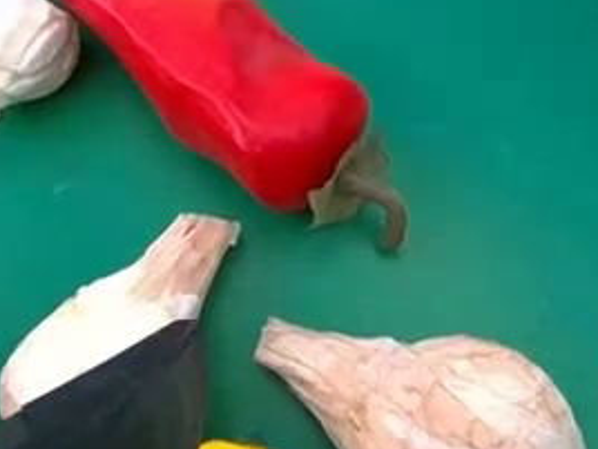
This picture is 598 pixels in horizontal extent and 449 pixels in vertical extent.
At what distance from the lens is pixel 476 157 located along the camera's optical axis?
18.7 centimetres

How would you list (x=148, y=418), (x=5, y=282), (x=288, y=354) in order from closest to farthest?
(x=148, y=418), (x=288, y=354), (x=5, y=282)

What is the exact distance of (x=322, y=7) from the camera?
0.673ft

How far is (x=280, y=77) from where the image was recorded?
16.7 centimetres

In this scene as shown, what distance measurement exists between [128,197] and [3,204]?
0.105ft

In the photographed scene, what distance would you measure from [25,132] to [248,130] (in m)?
0.069

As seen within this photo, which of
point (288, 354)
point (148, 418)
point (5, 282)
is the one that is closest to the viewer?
point (148, 418)

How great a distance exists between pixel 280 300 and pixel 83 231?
53mm

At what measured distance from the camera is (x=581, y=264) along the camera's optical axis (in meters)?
0.176

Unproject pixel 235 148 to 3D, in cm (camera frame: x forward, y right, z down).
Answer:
(16.6, -1.4, -1.7)

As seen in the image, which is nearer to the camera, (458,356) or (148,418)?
(148,418)

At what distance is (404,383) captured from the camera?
0.449ft

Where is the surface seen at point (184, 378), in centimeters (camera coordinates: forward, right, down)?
(9.4, -1.5, 2.0)

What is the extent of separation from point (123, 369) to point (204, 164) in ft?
0.359

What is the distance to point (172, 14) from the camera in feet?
0.573

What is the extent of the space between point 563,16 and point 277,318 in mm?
115

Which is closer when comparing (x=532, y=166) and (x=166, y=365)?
(x=166, y=365)

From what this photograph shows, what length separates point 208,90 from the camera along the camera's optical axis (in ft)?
0.552

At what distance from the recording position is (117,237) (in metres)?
0.185

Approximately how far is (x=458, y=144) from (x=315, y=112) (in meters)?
0.047

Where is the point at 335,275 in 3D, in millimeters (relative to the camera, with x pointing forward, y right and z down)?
(179, 9, 13)

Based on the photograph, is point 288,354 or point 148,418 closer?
point 148,418

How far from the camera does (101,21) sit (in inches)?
7.09
